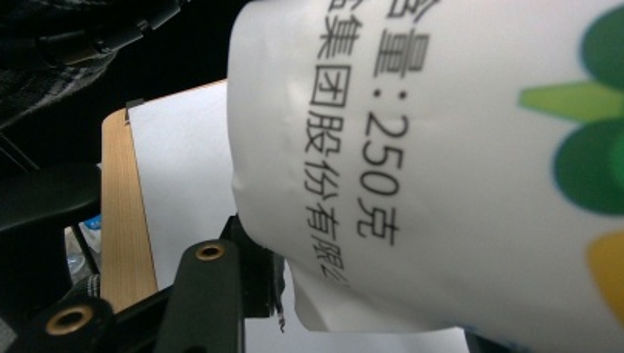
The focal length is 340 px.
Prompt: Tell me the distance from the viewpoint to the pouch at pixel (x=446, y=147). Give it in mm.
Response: about 48 mm

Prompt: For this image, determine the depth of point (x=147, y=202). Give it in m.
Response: about 0.253 m

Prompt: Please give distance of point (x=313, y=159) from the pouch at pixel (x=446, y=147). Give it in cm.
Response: about 2.3 cm

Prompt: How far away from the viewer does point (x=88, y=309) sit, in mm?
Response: about 62 mm

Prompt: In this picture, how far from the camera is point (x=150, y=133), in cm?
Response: about 32.2 cm

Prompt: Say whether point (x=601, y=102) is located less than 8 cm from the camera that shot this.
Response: yep

